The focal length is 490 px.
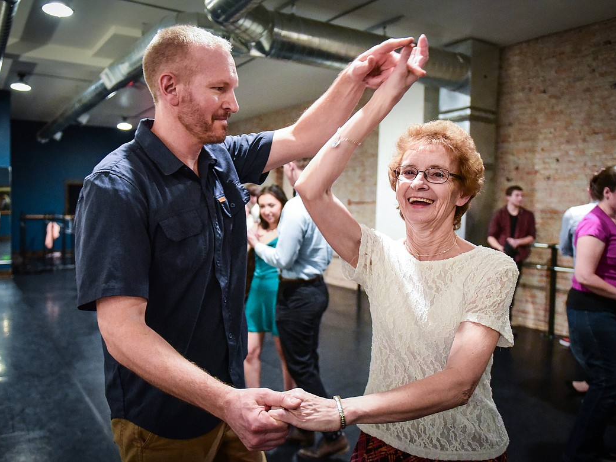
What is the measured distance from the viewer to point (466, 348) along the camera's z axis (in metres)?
1.21

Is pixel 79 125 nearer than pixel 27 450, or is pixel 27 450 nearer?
pixel 27 450

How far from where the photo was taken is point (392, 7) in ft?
17.6

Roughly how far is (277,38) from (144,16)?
2.28 m

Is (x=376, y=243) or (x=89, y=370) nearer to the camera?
(x=376, y=243)

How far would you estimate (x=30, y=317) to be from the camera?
622 cm

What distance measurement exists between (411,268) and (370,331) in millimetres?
4206

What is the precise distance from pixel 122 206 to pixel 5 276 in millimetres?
10625

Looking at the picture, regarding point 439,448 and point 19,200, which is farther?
point 19,200

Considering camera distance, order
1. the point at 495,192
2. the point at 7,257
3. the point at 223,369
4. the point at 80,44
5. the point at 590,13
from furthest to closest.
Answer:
the point at 7,257 → the point at 80,44 → the point at 495,192 → the point at 590,13 → the point at 223,369

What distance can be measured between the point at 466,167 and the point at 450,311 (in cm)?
42

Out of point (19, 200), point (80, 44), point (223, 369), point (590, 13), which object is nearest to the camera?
point (223, 369)

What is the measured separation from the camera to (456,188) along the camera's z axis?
4.65 feet

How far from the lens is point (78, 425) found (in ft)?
10.7

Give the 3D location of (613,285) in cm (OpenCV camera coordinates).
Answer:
(170, 30, 272)

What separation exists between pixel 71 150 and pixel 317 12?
10.6 metres

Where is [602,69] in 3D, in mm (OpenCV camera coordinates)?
(3224, -1772, 5340)

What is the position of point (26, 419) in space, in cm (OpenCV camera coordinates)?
(-188, 126, 333)

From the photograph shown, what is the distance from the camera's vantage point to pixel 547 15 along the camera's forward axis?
5.25 meters

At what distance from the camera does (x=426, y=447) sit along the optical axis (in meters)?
1.35

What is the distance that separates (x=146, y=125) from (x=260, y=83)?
771 cm

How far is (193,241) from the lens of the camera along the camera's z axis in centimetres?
134

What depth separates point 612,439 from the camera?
3062 millimetres
